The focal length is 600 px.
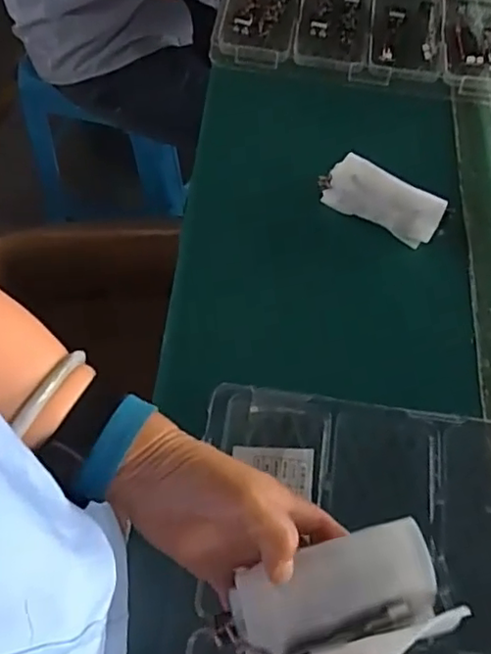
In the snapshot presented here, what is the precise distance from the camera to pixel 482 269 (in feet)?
2.056

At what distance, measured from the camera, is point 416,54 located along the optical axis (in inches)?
28.65

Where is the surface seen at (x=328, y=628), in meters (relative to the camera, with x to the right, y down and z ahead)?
(0.046, 0.165, 0.347)

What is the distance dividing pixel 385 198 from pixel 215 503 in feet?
1.272

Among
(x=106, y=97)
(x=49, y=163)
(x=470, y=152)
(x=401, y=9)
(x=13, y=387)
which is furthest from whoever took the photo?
(x=49, y=163)

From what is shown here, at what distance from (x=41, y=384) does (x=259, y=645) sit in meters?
0.187

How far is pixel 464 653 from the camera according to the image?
46.9cm

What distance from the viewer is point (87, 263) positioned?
3.645 feet

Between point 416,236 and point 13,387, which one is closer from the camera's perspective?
point 13,387

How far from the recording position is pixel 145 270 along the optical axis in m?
1.114

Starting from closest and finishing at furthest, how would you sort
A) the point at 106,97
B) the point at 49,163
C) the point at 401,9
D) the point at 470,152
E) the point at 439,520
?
the point at 439,520
the point at 470,152
the point at 401,9
the point at 106,97
the point at 49,163

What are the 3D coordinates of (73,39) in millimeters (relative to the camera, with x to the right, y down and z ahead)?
(-274, -457, 937)

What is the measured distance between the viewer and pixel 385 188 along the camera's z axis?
2.003 ft

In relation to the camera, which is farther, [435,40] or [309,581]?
[435,40]

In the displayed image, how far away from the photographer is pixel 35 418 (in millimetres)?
339

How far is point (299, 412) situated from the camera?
0.543 m

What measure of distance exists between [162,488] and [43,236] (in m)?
0.857

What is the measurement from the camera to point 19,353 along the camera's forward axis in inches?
13.56

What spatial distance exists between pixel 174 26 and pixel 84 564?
3.099 ft

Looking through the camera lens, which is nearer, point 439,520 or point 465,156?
point 439,520

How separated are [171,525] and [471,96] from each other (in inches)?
24.46

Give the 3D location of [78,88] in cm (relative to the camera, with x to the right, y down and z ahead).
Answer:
(-27.9, -40.0, 99.5)

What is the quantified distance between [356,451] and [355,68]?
46.9 cm
